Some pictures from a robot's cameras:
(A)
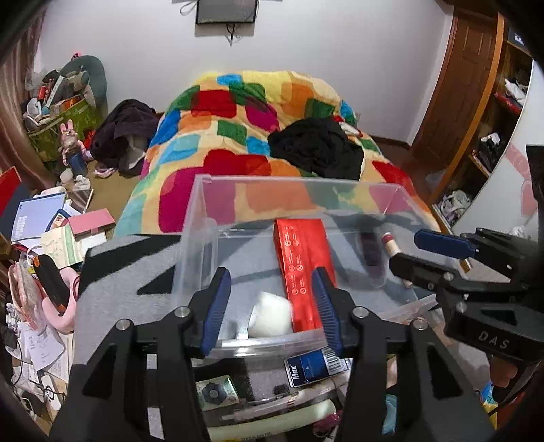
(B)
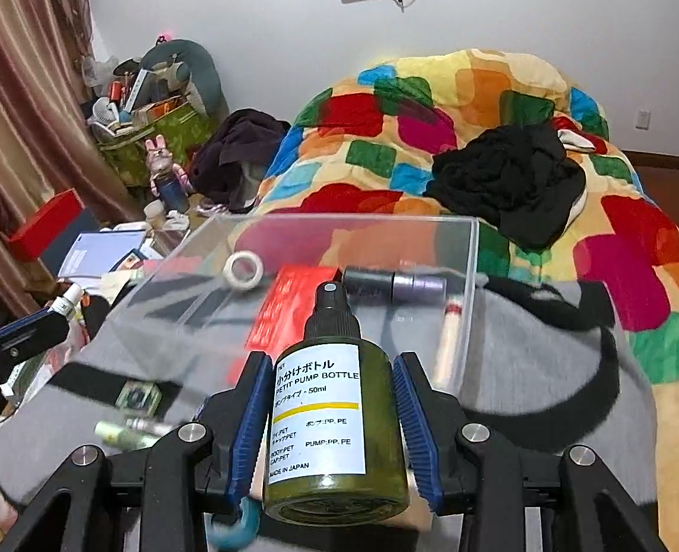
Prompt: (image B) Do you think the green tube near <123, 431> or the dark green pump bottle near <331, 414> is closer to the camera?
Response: I'd say the dark green pump bottle.

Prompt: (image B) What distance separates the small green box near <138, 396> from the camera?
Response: It's about 25.9 cm away.

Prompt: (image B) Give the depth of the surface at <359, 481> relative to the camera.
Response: It's about 7.9 cm away.

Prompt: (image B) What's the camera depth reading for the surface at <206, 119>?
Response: Depth: 168.6 cm.

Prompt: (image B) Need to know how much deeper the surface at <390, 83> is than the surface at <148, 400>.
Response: Roughly 54.3 cm.

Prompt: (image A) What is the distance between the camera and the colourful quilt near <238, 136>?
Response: I'd estimate 60.2 cm.

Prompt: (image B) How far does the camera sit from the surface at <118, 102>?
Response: Approximately 159.7 cm.

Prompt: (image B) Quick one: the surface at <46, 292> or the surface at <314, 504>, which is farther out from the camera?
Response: That's the surface at <46, 292>.

